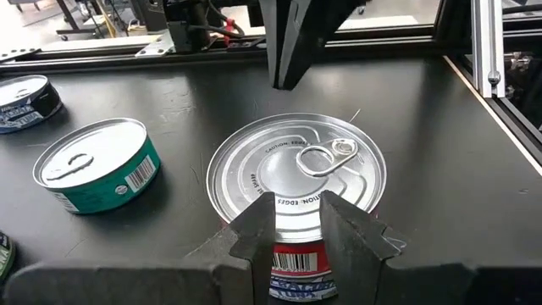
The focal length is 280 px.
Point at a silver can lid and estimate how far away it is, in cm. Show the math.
Location: (296, 155)
Edge pixels: (207, 178), (385, 178)
Span in pixels = 385 - 207 = 178 px
Real span ≈ 8.4 cm
Distance from the camera = focal length · real span / span in pixels = 280 · 8.4 / 178 = 13.2 cm
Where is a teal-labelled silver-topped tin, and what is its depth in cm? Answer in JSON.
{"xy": [96, 168], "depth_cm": 20.2}
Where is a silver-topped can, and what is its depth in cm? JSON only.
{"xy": [30, 102], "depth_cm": 31.8}
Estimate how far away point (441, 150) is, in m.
0.22
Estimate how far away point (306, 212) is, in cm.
11.4
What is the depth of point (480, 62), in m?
0.28
